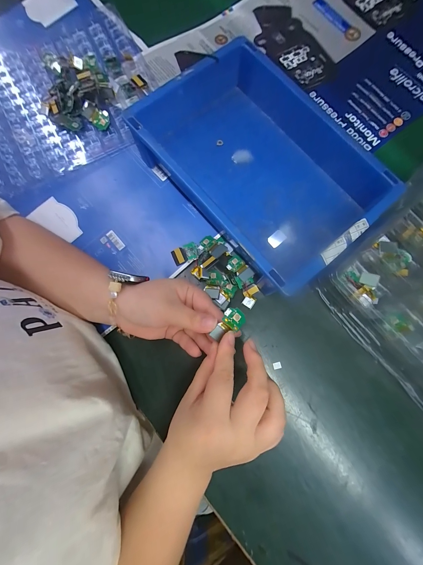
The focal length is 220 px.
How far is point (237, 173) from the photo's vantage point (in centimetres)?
32.3

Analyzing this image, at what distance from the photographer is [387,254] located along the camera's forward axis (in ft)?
0.875

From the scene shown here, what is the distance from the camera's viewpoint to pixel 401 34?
0.378m

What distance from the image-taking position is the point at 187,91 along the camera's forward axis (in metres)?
0.305

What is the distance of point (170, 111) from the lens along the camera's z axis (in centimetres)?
30.5

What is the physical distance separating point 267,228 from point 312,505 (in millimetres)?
351

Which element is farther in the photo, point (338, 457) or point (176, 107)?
point (176, 107)

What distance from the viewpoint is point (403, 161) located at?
361 mm

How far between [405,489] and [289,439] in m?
0.156

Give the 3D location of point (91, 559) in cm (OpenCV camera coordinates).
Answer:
(-9.1, 21.3, 16.9)

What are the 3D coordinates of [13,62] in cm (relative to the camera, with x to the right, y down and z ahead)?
(-31.9, -35.6, 37.0)

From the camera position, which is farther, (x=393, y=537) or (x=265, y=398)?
(x=393, y=537)

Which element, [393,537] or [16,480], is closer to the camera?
[16,480]

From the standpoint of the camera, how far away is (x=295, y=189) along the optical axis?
32.4 cm

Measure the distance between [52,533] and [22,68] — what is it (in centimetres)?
58.4

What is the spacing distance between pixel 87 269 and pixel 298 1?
2.024ft

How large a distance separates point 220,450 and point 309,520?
20.6 cm

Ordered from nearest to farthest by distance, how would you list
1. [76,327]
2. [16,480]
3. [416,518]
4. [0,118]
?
[16,480] < [76,327] < [416,518] < [0,118]

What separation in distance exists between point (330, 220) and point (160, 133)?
275 millimetres

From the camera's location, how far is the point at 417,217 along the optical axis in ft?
0.918

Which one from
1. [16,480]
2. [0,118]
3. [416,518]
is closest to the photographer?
[16,480]

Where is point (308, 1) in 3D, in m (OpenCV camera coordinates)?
(0.182, -0.521, 0.410)

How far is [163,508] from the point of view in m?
0.205
